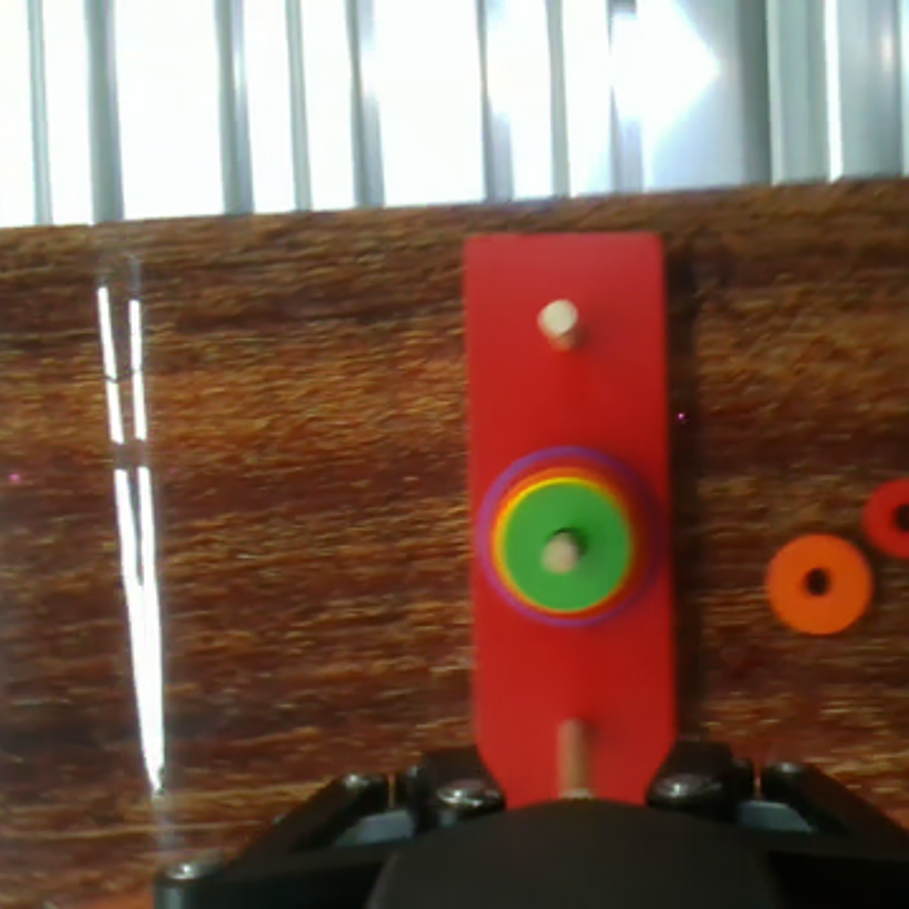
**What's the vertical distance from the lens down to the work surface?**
The camera is 35.0 cm above the work surface.

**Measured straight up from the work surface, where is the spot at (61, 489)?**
The spot at (61, 489) is 0.0 cm above the work surface.

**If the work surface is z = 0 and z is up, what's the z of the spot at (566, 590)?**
Relative to the work surface, the height of the spot at (566, 590) is 4.6 cm.

